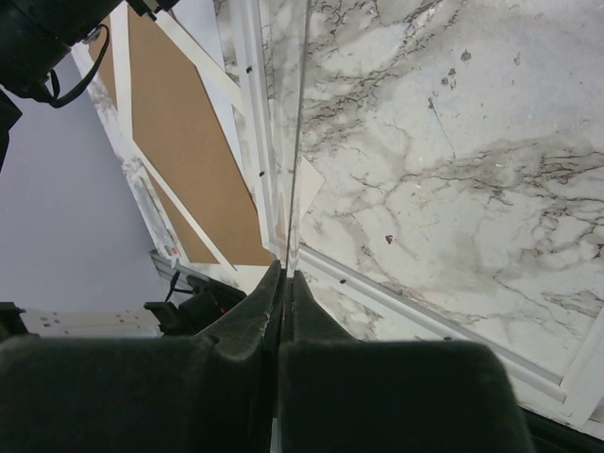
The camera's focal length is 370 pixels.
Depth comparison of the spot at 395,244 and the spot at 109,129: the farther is the spot at 109,129.
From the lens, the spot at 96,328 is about 49 centimeters away.
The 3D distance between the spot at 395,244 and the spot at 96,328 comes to 41 centimeters.
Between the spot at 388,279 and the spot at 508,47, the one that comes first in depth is the spot at 508,47.
